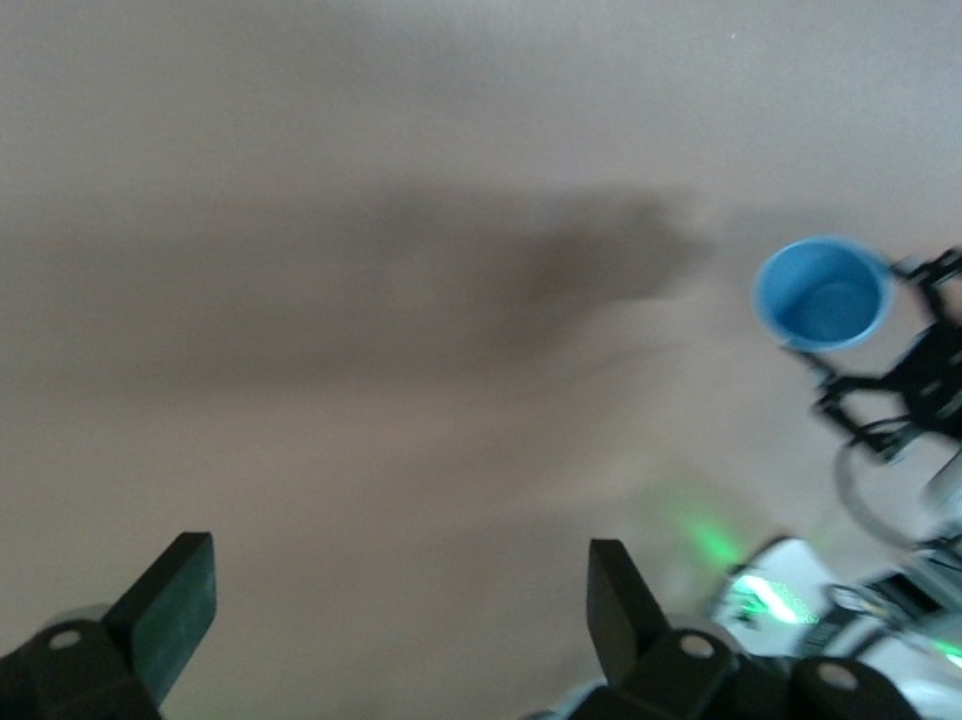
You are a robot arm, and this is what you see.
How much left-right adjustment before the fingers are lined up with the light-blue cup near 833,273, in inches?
right 12.0
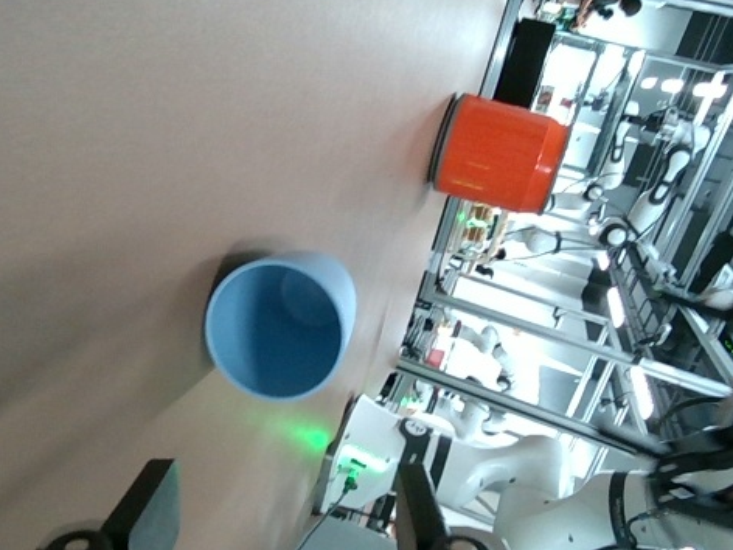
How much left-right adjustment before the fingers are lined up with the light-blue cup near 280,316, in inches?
left 0.7
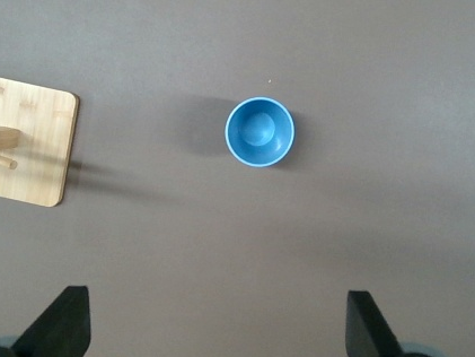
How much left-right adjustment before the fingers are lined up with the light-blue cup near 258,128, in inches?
right 1.1
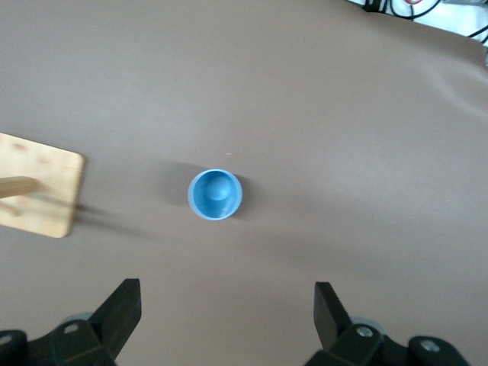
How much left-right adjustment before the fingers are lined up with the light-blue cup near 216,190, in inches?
left 1.8
